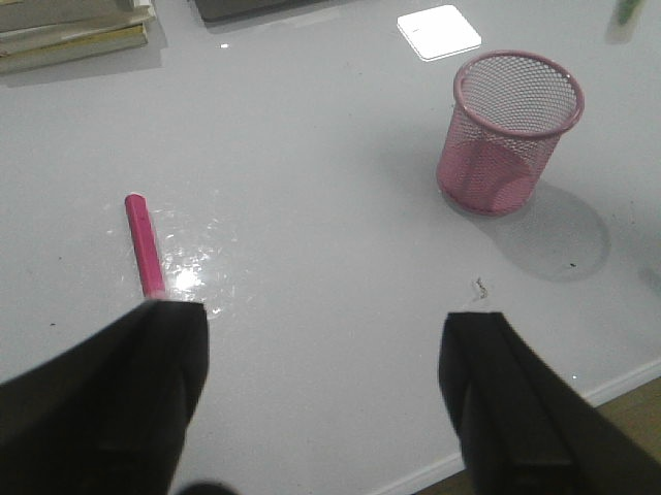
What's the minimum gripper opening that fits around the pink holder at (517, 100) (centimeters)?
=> 7.9
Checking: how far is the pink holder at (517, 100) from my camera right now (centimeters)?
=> 39.9
